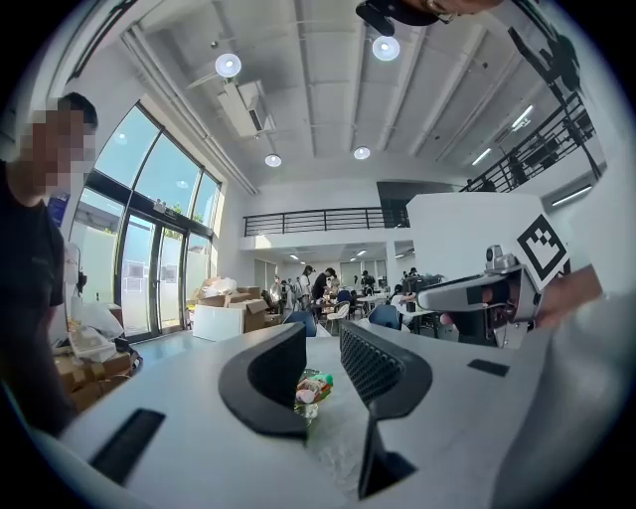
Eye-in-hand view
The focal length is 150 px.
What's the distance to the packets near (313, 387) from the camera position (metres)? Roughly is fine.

0.3

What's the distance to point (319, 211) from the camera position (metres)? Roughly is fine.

4.8

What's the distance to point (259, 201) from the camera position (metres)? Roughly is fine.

5.0

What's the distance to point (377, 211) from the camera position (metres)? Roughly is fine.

4.8

